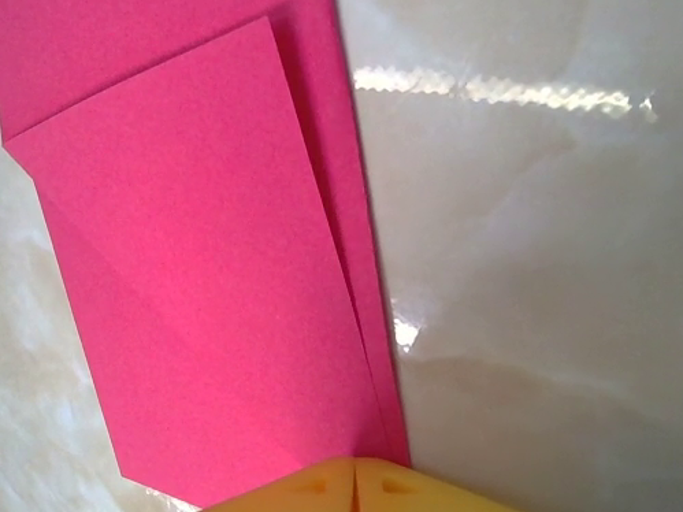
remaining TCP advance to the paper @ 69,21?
0.039 m
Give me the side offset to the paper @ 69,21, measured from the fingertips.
0.053 m to the left
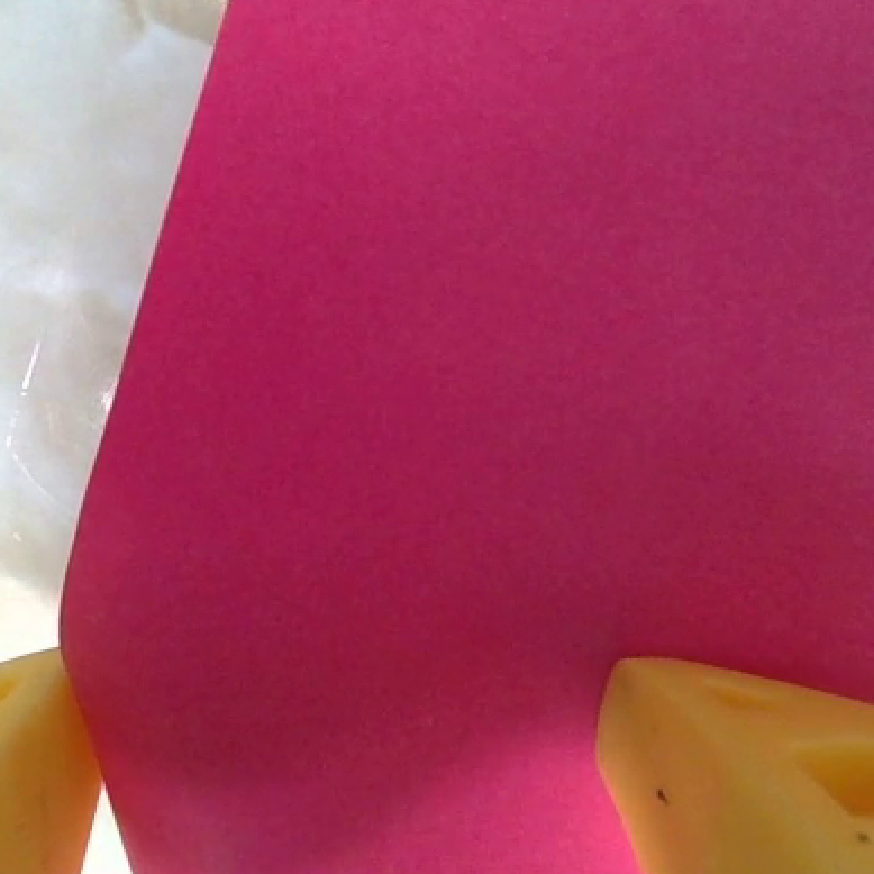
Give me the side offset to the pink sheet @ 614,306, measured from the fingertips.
0.021 m to the right
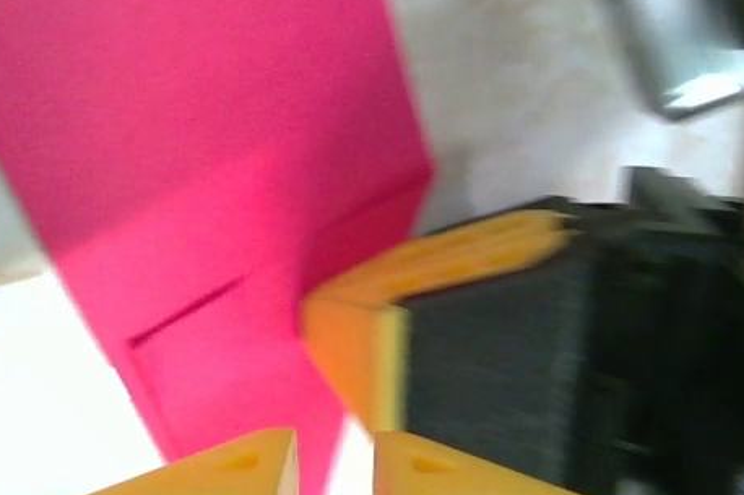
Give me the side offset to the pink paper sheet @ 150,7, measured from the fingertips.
0.036 m to the left
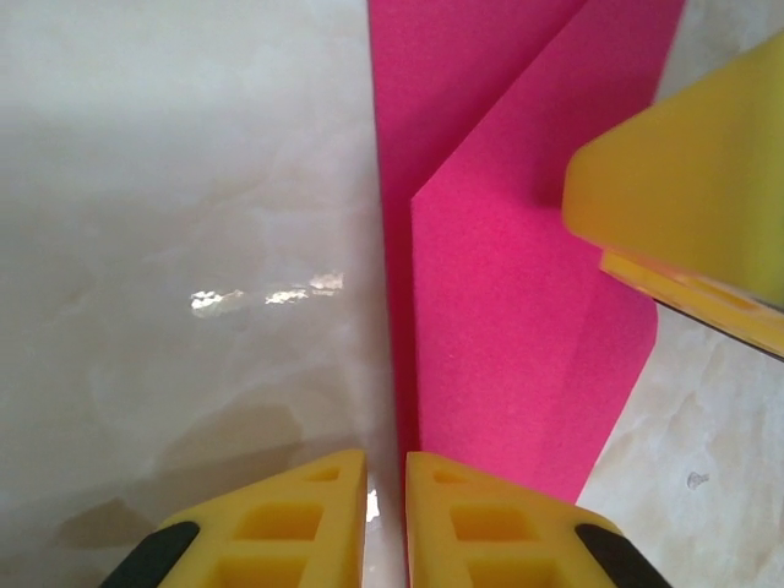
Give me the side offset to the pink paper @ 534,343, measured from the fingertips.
0.037 m to the right
